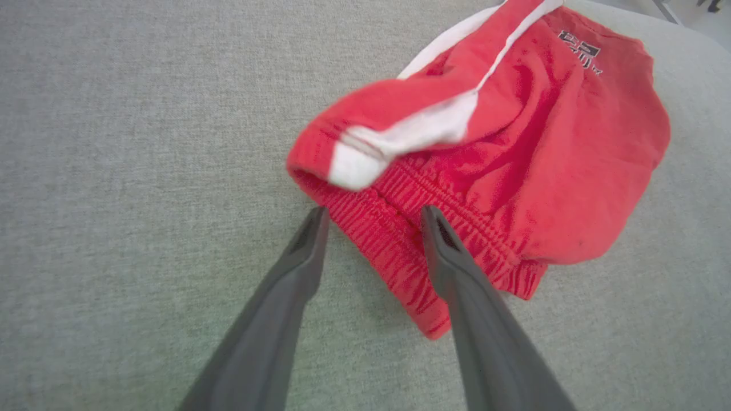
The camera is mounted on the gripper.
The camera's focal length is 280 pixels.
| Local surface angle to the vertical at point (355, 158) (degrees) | 60 |
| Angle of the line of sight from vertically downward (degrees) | 23 |
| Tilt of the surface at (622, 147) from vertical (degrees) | 84 |
